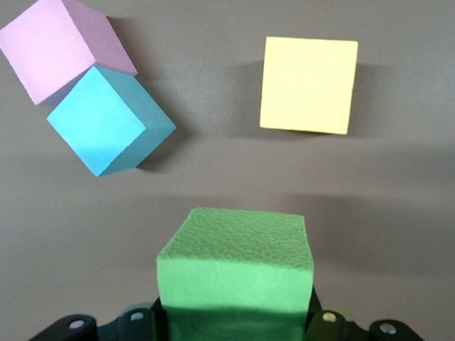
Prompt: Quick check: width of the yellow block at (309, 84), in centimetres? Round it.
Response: About 6 cm across.

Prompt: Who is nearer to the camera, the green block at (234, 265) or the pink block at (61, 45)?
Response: That would be the green block.

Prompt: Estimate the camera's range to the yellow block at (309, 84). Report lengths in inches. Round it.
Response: That's 8 in.

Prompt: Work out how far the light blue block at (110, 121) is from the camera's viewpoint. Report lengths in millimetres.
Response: Maybe 236 mm.

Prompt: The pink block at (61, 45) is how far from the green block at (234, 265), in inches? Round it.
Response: Estimated: 9 in.

